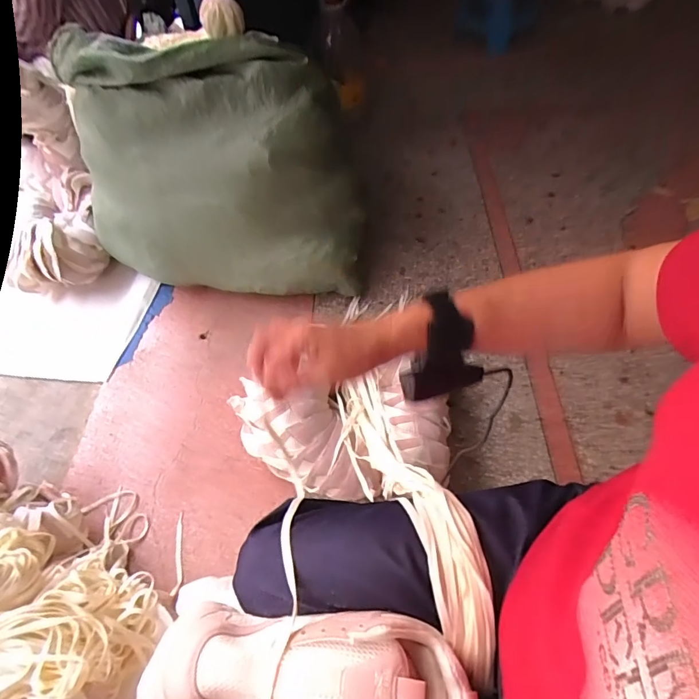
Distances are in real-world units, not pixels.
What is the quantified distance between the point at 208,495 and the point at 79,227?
860 mm

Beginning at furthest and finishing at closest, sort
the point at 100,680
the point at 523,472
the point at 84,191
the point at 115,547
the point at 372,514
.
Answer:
1. the point at 84,191
2. the point at 523,472
3. the point at 115,547
4. the point at 100,680
5. the point at 372,514

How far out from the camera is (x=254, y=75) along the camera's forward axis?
2.823ft

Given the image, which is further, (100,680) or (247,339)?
(247,339)

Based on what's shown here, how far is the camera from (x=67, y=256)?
1.146 metres

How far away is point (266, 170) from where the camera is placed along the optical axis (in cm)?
96.0

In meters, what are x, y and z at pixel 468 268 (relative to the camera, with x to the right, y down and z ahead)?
(0.350, -0.237, 1.248)

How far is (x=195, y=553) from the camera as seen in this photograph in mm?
823

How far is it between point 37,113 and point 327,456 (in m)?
1.254

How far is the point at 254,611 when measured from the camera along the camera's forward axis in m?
0.411

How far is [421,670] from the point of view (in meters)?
0.364

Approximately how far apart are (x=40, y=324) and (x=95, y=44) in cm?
82.7

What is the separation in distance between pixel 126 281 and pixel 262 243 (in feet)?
1.591

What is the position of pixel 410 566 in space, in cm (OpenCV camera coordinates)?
(5.5, 19.8, 38.7)

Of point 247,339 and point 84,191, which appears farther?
point 84,191

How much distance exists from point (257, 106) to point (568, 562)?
94.6 cm

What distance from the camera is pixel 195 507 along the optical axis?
0.868 m

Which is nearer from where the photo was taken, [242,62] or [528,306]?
[528,306]

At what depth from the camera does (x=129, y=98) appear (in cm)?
85.8

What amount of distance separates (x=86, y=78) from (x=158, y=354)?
24.06 inches

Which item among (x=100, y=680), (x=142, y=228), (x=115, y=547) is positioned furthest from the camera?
(x=142, y=228)

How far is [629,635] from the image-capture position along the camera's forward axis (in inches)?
6.98

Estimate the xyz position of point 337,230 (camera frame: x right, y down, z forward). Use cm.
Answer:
(-3.4, -34.7, 123.9)
